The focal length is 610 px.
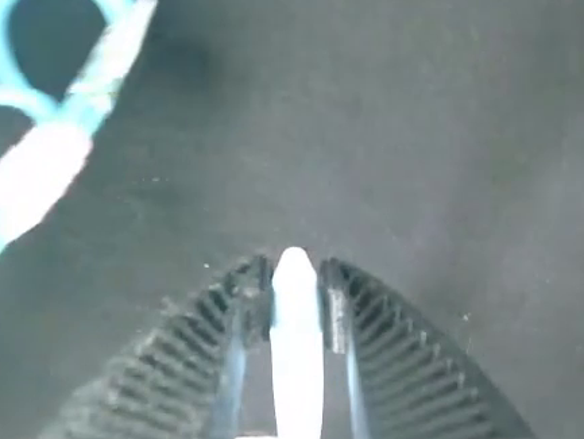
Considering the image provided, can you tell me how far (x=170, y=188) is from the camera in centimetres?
23.5

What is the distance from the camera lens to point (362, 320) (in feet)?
0.367

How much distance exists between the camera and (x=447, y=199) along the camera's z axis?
0.227 meters

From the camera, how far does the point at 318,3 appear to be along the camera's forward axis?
0.202 metres

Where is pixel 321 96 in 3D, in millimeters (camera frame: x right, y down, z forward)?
(10, -44, 215)

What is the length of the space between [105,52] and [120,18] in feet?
0.045

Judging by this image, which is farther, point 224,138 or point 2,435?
point 2,435

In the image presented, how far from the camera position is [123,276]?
0.831 ft

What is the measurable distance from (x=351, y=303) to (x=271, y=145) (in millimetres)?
117

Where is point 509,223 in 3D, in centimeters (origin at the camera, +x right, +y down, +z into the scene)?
(8.3, 0.2, 22.9)

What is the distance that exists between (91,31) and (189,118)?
43 mm

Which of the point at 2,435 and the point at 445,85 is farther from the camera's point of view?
the point at 2,435

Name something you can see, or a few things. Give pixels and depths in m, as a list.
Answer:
- slim white stick (296,326): 0.126 m

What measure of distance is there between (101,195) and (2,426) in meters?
0.131

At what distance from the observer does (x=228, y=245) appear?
0.243m

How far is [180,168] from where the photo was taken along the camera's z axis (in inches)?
9.10

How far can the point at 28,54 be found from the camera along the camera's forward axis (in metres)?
0.217
